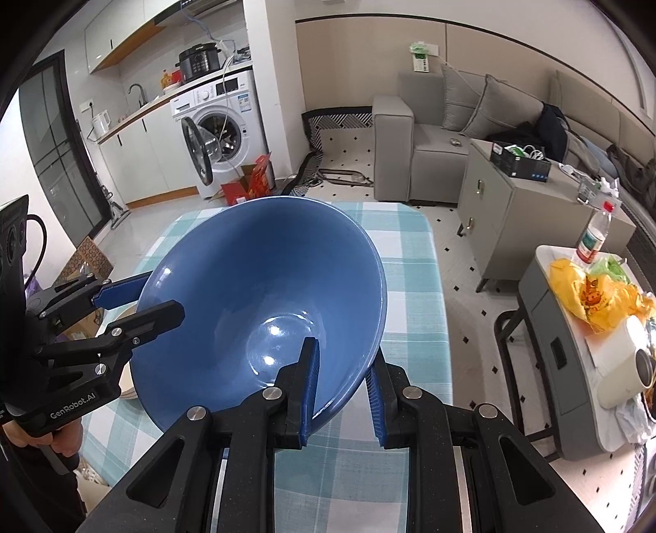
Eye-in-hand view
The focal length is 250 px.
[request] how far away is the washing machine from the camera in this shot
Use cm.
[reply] 120.6 cm
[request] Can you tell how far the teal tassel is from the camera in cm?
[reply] no teal tassel in view
